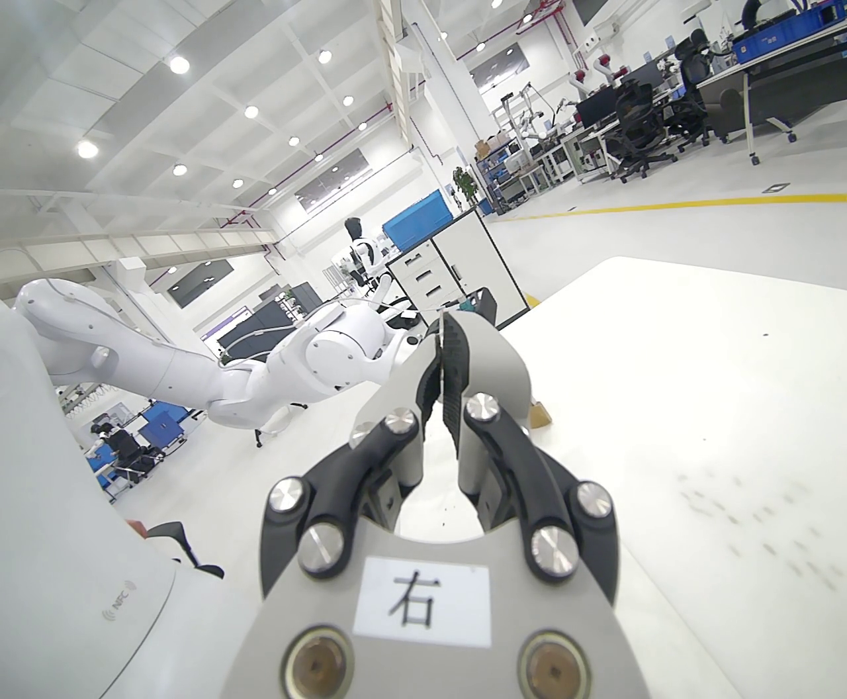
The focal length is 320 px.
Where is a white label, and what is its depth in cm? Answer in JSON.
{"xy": [407, 600], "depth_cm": 5.2}
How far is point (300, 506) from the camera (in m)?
0.069
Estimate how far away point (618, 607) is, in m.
0.227
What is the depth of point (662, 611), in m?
0.208
